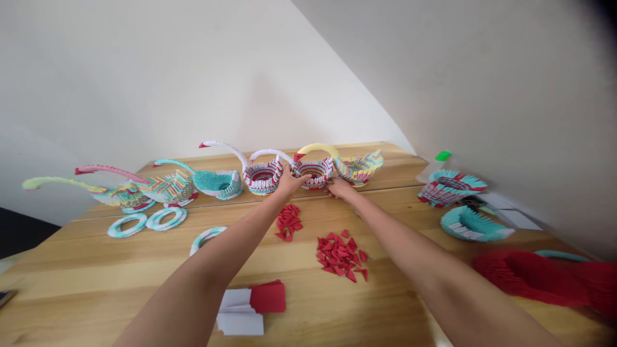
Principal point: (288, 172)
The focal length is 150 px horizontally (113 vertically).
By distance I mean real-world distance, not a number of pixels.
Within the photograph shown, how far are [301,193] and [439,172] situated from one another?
37.3 cm

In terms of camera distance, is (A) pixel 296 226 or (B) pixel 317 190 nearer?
(A) pixel 296 226

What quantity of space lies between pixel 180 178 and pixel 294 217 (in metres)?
0.349

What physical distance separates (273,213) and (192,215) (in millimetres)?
282

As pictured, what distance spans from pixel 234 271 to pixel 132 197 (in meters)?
0.430

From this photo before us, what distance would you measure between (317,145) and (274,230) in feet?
1.023

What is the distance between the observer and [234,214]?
44.3cm

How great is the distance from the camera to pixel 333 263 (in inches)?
11.79

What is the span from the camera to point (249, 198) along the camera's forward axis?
1.576 ft

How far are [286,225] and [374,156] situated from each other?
14.40 inches

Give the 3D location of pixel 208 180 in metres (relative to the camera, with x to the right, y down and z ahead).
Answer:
(-0.248, 0.033, 0.471)

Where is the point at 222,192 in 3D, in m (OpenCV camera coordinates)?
(-0.189, 0.077, 0.434)

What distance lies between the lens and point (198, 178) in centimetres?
44.1

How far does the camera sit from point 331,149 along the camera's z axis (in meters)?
0.418

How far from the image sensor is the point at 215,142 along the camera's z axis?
1.150 ft

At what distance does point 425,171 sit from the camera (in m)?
0.484

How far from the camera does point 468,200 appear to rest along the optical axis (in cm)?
41.0

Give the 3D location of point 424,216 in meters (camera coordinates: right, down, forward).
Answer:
(0.363, 0.155, 0.402)

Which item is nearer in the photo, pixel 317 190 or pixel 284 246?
pixel 284 246

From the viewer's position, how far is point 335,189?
40.0 centimetres
